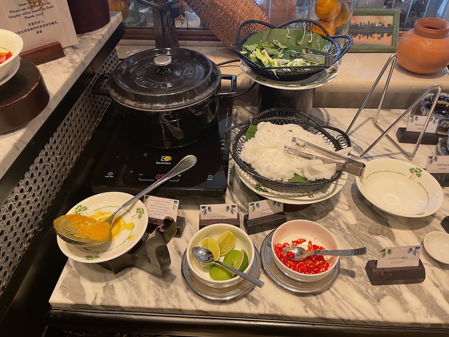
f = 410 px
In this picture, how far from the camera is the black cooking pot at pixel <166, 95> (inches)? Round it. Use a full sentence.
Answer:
The depth of the black cooking pot at pixel <166, 95> is 34 in.
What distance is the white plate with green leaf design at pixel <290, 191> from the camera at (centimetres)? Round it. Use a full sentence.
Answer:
From the lens, the white plate with green leaf design at pixel <290, 191> is about 85 cm away.
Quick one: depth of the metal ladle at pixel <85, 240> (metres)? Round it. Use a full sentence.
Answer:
From where the picture was taken, the metal ladle at pixel <85, 240> is about 0.75 m away.
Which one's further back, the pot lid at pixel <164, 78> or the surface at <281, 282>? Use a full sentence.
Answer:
Given the pot lid at pixel <164, 78> and the surface at <281, 282>, the farther one from the lens is the pot lid at pixel <164, 78>.
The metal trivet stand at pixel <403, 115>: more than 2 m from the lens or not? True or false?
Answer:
False.
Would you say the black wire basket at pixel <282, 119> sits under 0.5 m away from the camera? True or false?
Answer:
False.
